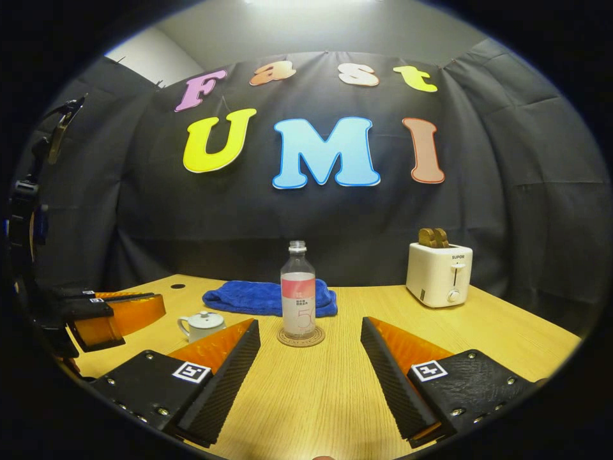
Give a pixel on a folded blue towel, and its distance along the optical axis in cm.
[267, 298], 44.6cm

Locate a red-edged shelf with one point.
The camera can't see the red-edged shelf from here.

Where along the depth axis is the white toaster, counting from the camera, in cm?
Somewhere near 35.8cm.

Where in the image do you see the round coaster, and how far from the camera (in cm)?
[301, 337], 29.9cm

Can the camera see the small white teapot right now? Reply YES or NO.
YES

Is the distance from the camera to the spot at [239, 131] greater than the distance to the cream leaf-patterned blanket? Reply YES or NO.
I can't spot any cream leaf-patterned blanket.

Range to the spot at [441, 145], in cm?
Estimated at 57.7cm.

